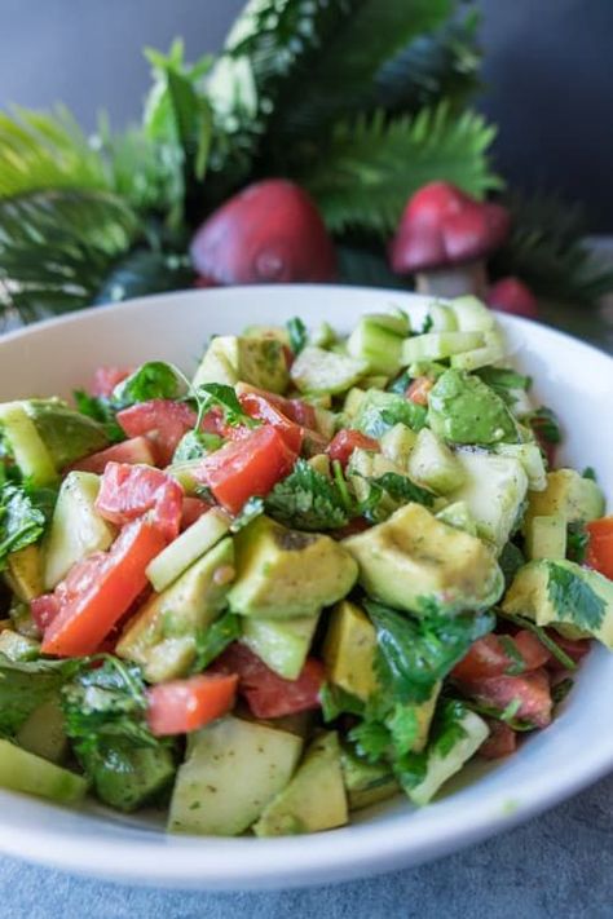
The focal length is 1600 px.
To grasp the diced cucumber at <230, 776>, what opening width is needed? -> 1.8 centimetres
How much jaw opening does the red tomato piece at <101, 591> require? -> 1.3 centimetres
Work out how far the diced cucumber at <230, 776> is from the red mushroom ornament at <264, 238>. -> 24.0 centimetres
